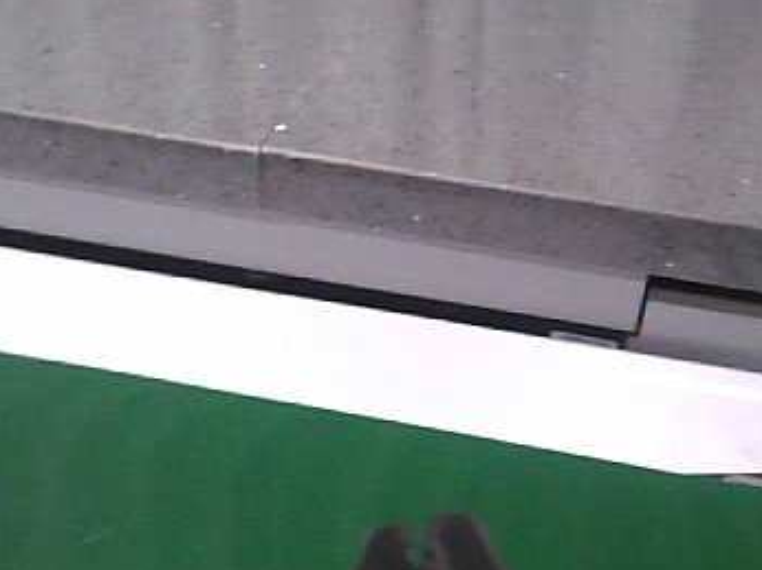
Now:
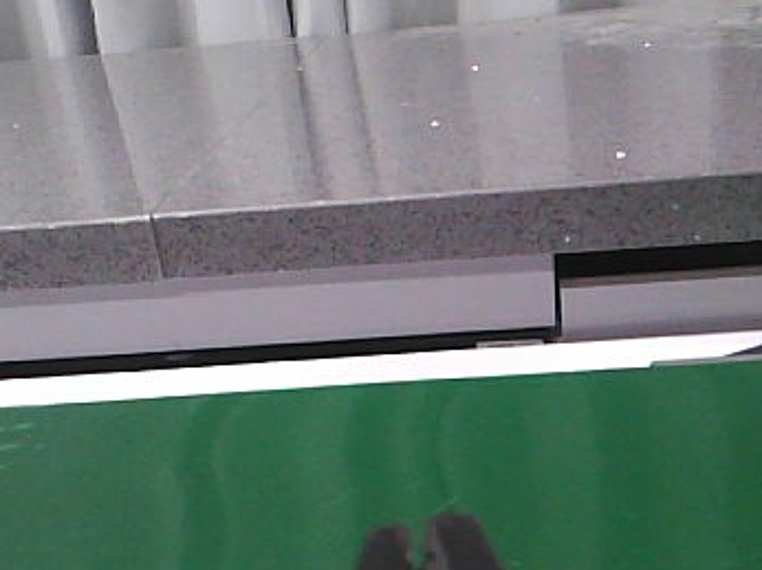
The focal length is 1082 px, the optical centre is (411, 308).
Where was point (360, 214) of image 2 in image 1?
[467, 194]
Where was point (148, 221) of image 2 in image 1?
[256, 153]
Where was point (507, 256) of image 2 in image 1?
[604, 266]
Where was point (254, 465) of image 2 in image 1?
[327, 510]
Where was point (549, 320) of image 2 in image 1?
[628, 325]
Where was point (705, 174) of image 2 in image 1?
out of view
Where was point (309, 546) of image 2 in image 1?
out of view
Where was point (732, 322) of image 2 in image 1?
out of view
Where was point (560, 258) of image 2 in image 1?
[656, 279]
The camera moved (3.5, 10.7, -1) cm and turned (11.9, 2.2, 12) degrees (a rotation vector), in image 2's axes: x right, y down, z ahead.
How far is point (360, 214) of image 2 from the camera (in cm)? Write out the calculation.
In image 1: (467, 194)
Lens distortion: small
Without the rotation = (467, 194) rotated by (-11.9, -2.2, -12) degrees = (424, 413)
Shift in y = 413 - 214 = 199 px
Pixels from centre = 413 - 308 = 105 px
Depth = (focal length * move down - pixels from centre * move ahead) / shift = (1082 * 10.7 - 105 * (-1)) / 199 = (11577.4 - (-105)) / 199 = 11682.4 / 199 = 58.7 cm
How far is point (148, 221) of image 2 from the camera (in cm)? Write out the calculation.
In image 1: (256, 153)
Lens distortion: small
Without the rotation = (256, 153) rotated by (-11.9, -2.2, -12) degrees = (209, 417)
Shift in y = 417 - 221 = 196 px
Pixels from centre = 417 - 308 = 109 px
Depth = (focal length * move down - pixels from centre * move ahead) / shift = (1082 * 10.7 - 109 * (-1)) / 196 = (11577.4 - (-109)) / 196 = 11686.4 / 196 = 59.6 cm
